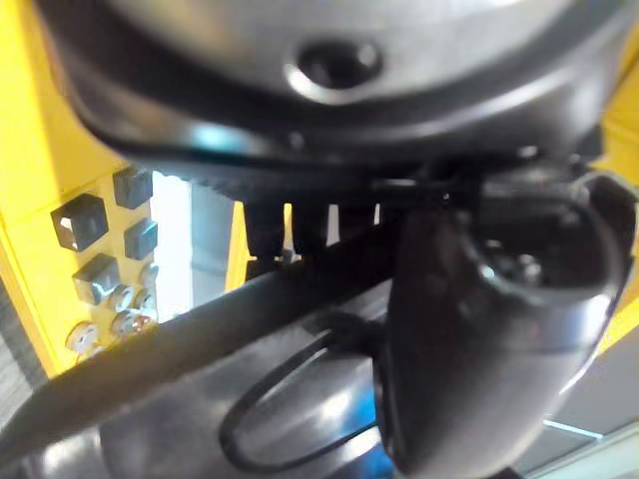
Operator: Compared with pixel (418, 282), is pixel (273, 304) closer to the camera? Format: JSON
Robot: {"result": false}
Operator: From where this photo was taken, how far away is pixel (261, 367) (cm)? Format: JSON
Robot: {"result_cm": 7.5}
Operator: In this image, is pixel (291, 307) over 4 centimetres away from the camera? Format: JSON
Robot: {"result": true}
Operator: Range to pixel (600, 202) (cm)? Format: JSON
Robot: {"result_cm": 6.1}
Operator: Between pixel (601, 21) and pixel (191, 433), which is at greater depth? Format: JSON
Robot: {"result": "pixel (191, 433)"}
